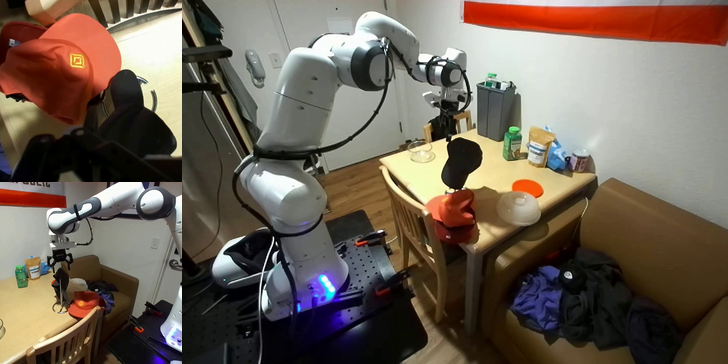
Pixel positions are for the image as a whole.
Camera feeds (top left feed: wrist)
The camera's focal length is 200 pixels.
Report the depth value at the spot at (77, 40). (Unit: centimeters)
About 42 cm.

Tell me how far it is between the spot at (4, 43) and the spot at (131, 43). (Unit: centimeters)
29 cm

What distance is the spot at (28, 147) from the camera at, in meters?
Somewhere near 0.11 m.

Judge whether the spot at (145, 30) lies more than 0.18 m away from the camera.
yes

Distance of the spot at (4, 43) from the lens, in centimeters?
48 cm or so.

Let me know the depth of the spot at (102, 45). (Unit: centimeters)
41 cm.

